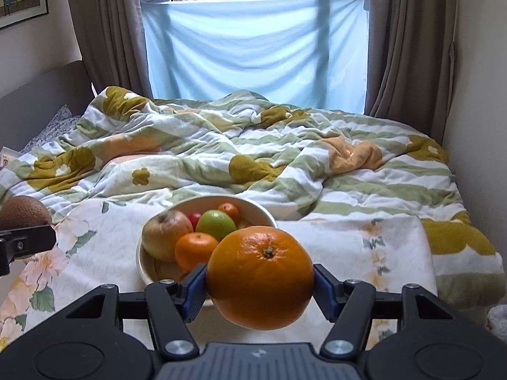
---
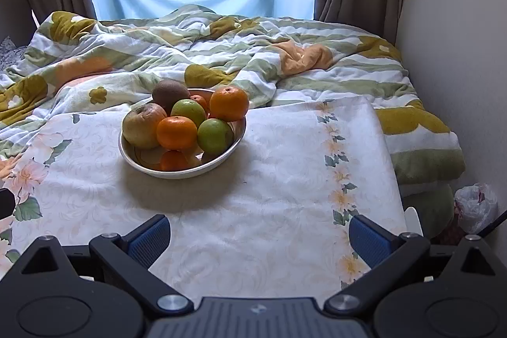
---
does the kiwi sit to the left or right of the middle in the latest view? Left
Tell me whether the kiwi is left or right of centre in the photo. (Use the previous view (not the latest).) Left
